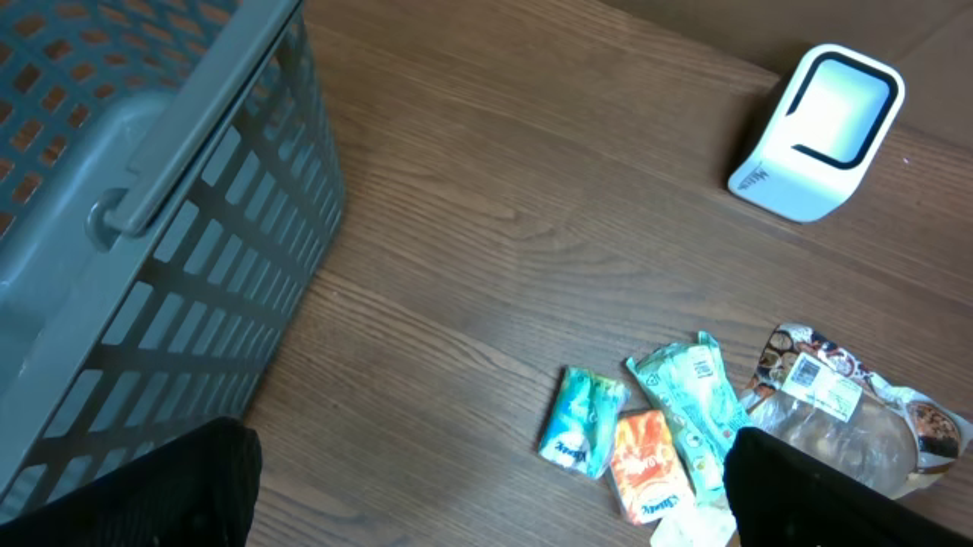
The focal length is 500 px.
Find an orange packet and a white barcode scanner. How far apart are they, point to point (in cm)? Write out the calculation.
Orange packet: pixel (654, 488), depth ≈ 37.3 cm
White barcode scanner: pixel (798, 175), depth ≈ 41.1 cm
Offset across the image ≈ 28.0 cm
Depth offset = 41.1 − 37.3 = 3.8 cm
Straight-line distance = √(offset across the image² + depth offset²) = √(28.0² + 3.8²) = 28.3 cm
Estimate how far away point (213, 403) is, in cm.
30.7
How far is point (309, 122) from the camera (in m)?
0.273
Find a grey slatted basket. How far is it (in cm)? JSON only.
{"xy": [174, 189], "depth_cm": 16.2}
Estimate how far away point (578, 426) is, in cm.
38.3
